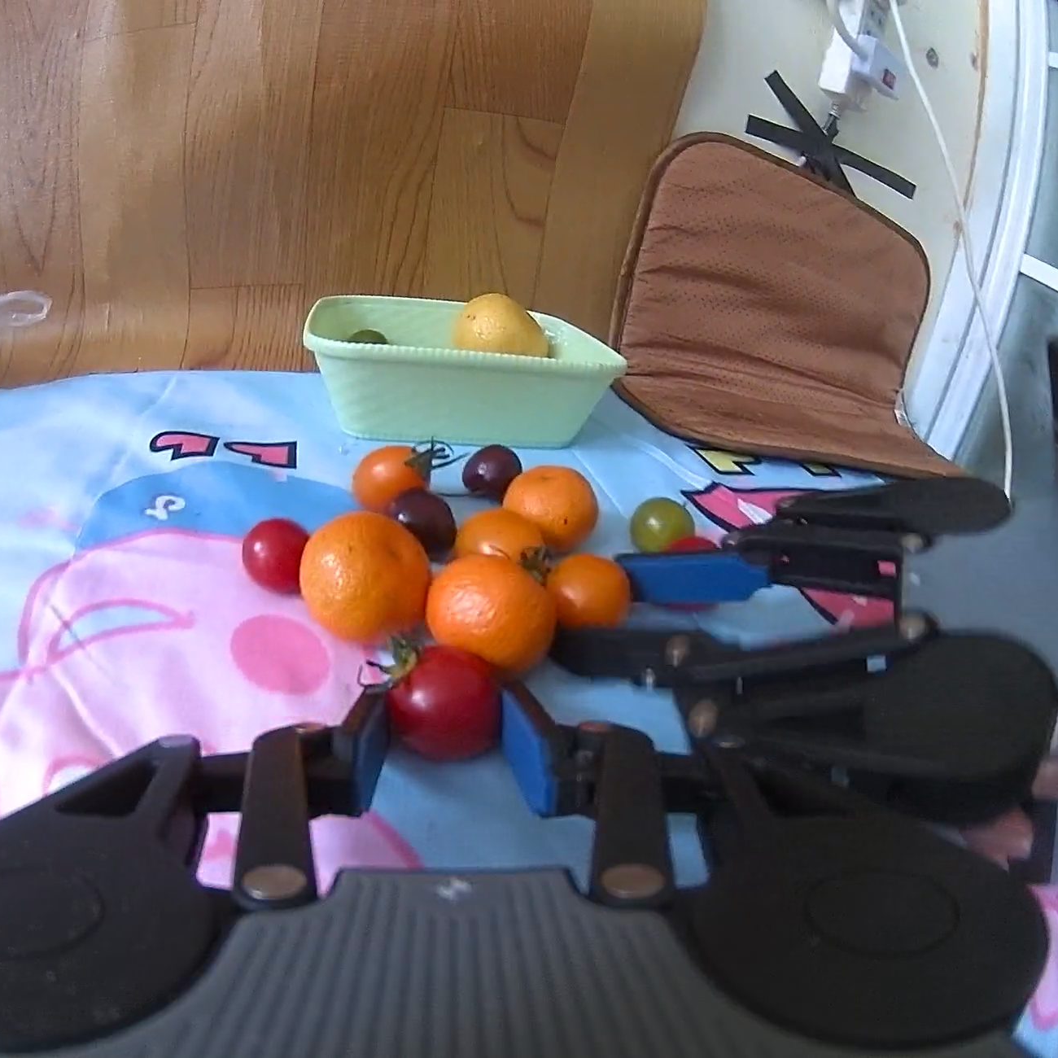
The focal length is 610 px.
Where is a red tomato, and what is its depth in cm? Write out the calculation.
Pixel: (443, 710)
Opposite edges: (444, 645), (444, 762)
Apparent span = 762 − 645 = 117 px
Real span ≈ 3.0 cm
Distance = focal length × real span ÷ apparent span = 610 × 3.0 ÷ 117 = 15.6 cm
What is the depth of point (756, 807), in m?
0.069
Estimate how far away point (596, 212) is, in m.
0.404
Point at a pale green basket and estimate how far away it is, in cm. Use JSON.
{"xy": [461, 391], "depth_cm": 28.9}
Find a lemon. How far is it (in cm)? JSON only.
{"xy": [500, 324], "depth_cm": 36.8}
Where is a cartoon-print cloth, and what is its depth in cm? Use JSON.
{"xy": [31, 522], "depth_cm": 21.6}
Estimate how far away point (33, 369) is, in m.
0.354
